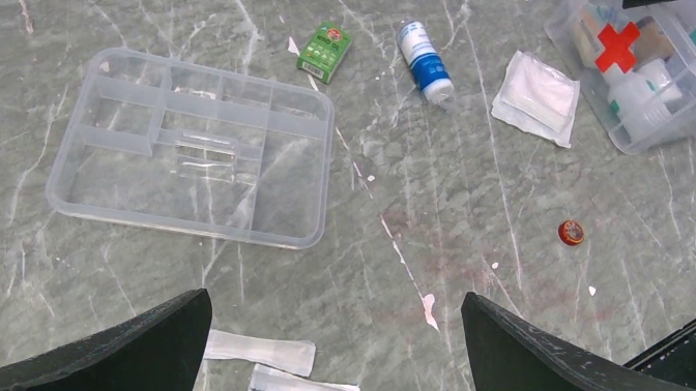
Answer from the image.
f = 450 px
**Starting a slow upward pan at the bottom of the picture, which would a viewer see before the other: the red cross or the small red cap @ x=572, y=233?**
The small red cap

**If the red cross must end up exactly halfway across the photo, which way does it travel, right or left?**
Left

